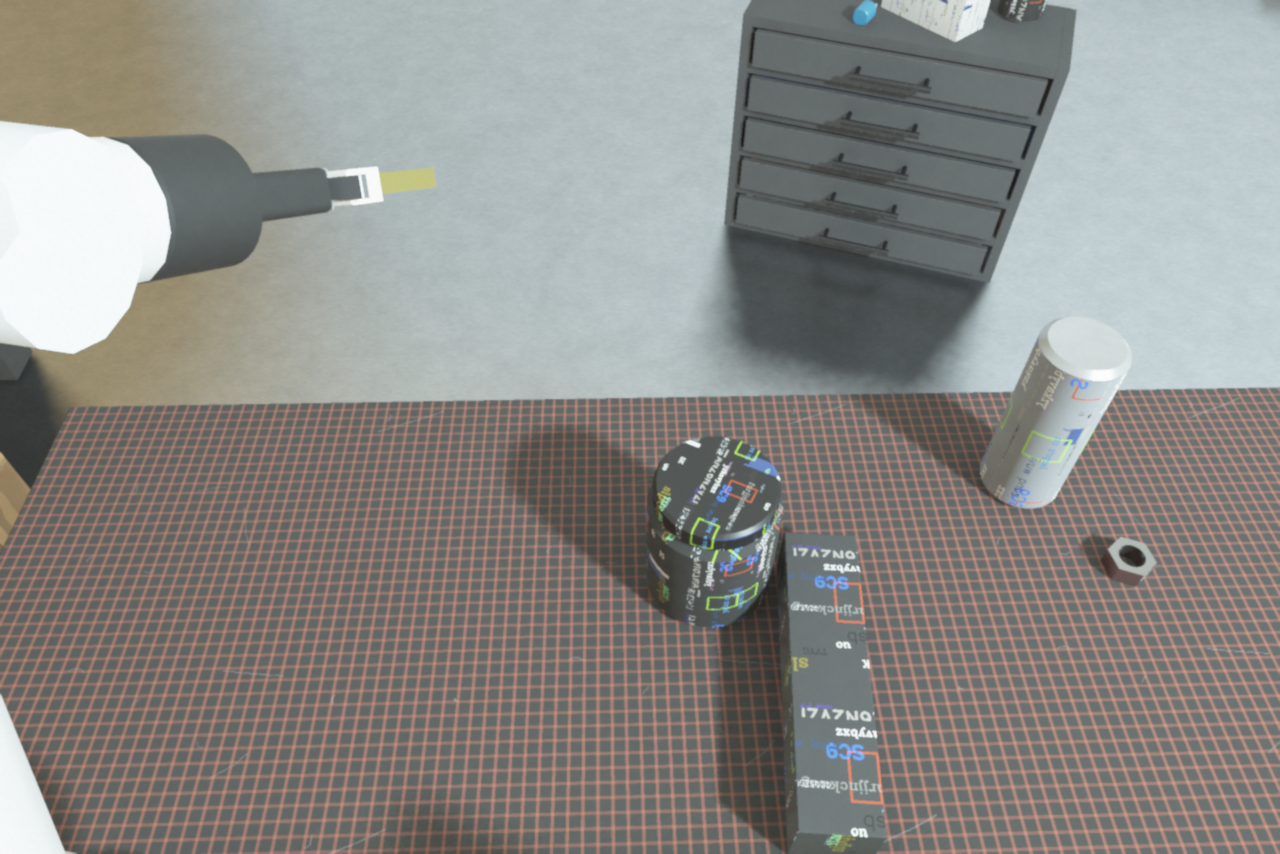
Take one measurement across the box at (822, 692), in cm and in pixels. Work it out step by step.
Real size ~ 4.8 cm
Edges: (782, 694), (871, 691)
Size in pixels = sqrt((871 - 782)**2 + (694 - 691)**2) = 89 px
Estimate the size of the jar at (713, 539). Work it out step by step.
Real size ~ 11.6 cm
Edges: (712, 626), (716, 436)
Size in pixels = sqrt((716 - 712)**2 + (626 - 436)**2) = 190 px
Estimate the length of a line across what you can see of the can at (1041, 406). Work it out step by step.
Real size ~ 5.2 cm
Edges: (1013, 392), (1092, 432)
Size in pixels = sqrt((1092 - 1013)**2 + (432 - 392)**2) = 89 px
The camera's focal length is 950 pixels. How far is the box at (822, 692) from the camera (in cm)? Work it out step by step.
Depth = focal length * real size / size in pixels = 950 * 4.8 / 89 = 51.2 cm
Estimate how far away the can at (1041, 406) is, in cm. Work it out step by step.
Depth = focal length * real size / size in pixels = 950 * 5.2 / 89 = 55.5 cm
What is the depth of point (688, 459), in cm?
54.4
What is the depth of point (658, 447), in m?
0.677
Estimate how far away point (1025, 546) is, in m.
0.625
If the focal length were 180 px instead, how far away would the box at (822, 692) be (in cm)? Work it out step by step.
Depth = focal length * real size / size in pixels = 180 * 4.8 / 89 = 9.7 cm
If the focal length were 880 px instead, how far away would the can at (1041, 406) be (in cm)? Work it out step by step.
Depth = focal length * real size / size in pixels = 880 * 5.2 / 89 = 51.4 cm
